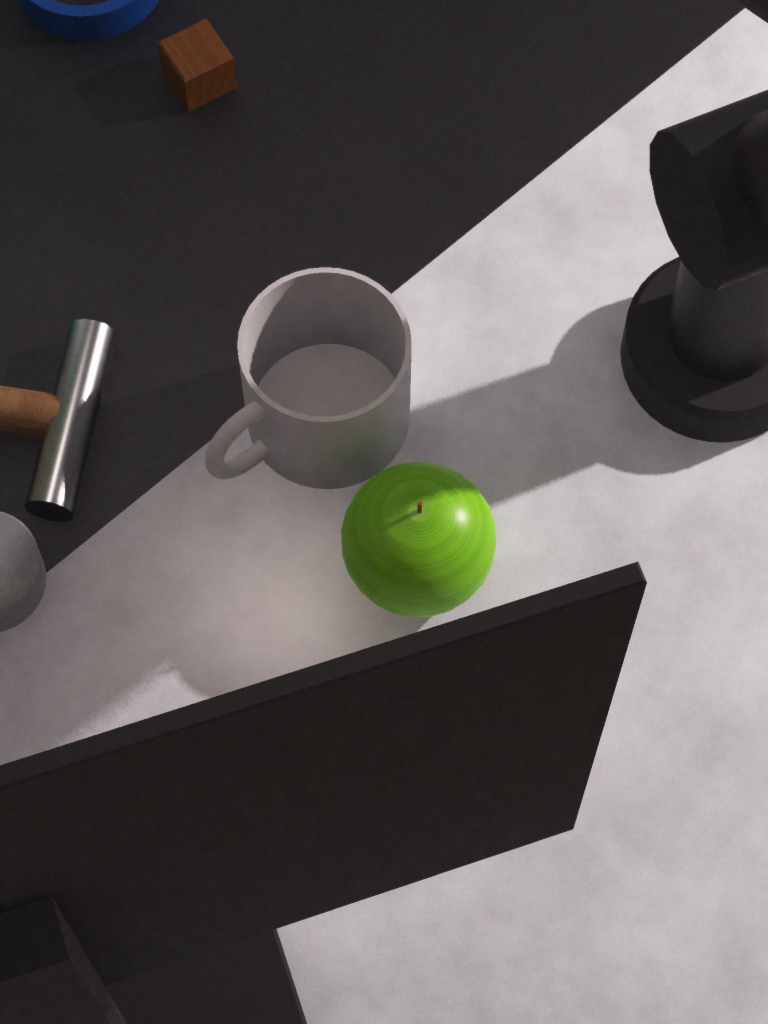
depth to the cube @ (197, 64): 1.3 m.
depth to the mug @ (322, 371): 1.2 m.
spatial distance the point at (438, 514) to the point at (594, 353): 0.2 m.
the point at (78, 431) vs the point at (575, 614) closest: The point at (575, 614).
